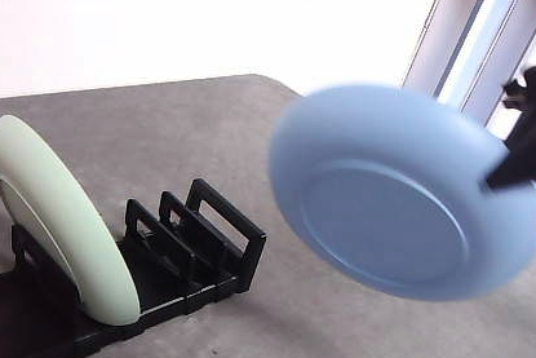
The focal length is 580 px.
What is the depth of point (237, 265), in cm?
63.8
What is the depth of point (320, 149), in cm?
36.9
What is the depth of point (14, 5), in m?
0.780
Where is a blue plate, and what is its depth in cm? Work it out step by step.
Location: (379, 168)
Edges: (277, 130), (531, 257)
Size in the image = √((531 − 277)² + (257 − 130)²) = 284 px
Actual size ≈ 18.0 cm
Depth = focal length × actual size ÷ size in the image = 580 × 18.0 ÷ 284 = 36.8 cm
